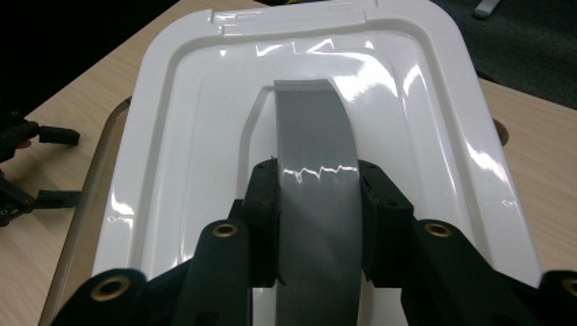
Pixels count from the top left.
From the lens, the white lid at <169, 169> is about 13.9 centimetres away.
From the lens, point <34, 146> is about 39.7 centimetres away.
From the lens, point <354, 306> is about 8.1 centimetres away.
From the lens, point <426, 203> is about 11.3 centimetres away.
